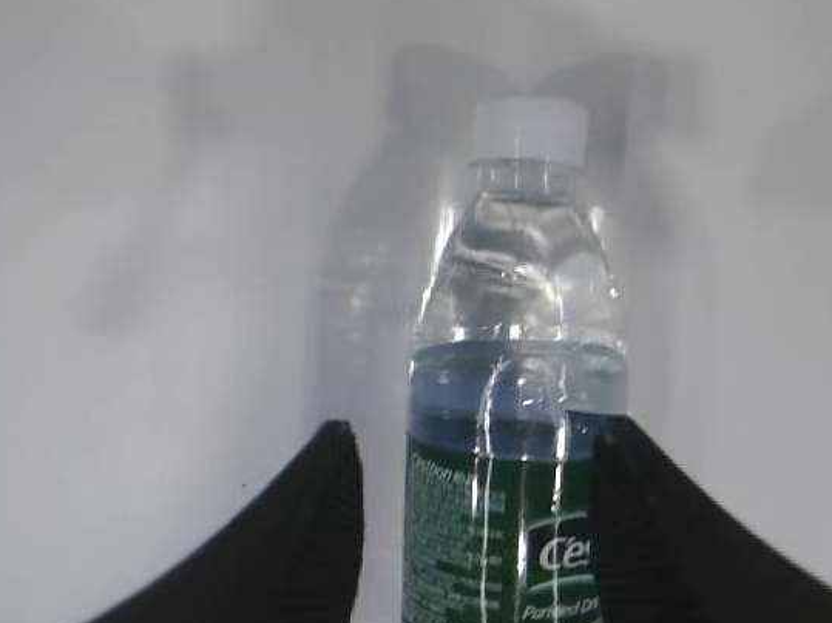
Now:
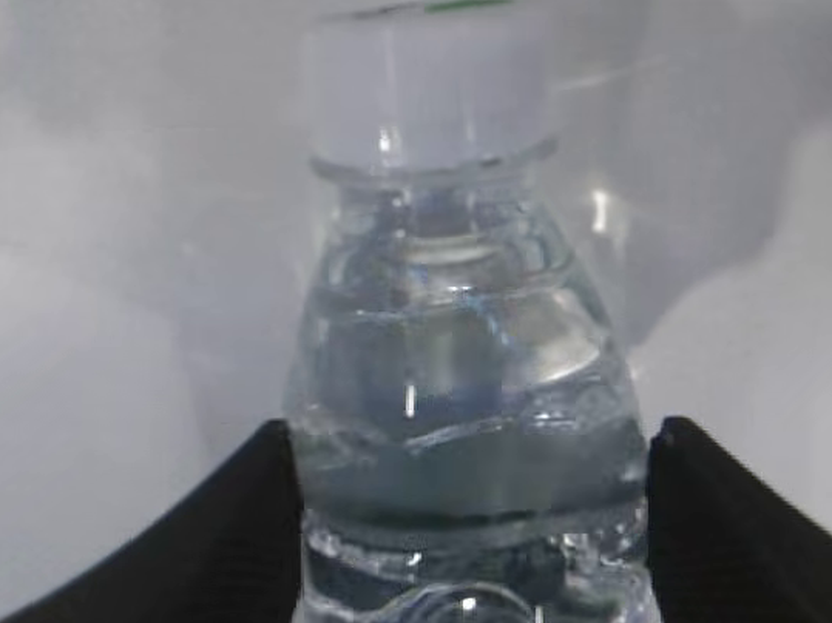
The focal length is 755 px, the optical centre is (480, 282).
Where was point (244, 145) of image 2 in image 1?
[290, 235]
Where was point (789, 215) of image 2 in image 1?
[598, 234]
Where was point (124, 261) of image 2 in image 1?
[222, 314]
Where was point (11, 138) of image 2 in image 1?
[162, 248]
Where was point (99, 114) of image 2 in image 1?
[212, 228]
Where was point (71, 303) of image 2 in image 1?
[189, 346]
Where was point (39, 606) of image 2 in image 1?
on the gripper
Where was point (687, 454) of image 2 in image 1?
on the gripper
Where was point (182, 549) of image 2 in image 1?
on the gripper
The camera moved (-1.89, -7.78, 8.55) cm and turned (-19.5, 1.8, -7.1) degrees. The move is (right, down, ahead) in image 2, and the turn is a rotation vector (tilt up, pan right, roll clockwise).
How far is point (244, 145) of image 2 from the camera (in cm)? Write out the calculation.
Same point in image 1: (290, 235)
Lens distortion: small
Without the rotation = (290, 235) rotated by (19.5, -1.8, 7.1) degrees = (271, -69)
Disparity in y = -69 − 145 = -214 px
Pixels from centre = -69 − 282 = -351 px
Depth = (focal length × move down − pixels from centre × move ahead) ÷ disparity = (755 × (-7.78) − (-351) × 8.55) ÷ (-214) = (-5873.9 − (-3001.05)) ÷ (-214) = -2872.85 ÷ (-214) = 13.4 cm
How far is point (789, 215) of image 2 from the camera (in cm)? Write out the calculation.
Same point in image 1: (598, 234)
Lens distortion: small
Without the rotation = (598, 234) rotated by (19.5, -1.8, 7.1) degrees = (604, -24)
Disparity in y = -24 − 215 = -239 px
Pixels from centre = -24 − 282 = -306 px
Depth = (focal length × move down − pixels from centre × move ahead) ÷ disparity = (755 × (-7.78) − (-306) × 8.55) ÷ (-239) = (-5873.9 − (-2616.3)) ÷ (-239) = -3257.6 ÷ (-239) = 13.6 cm
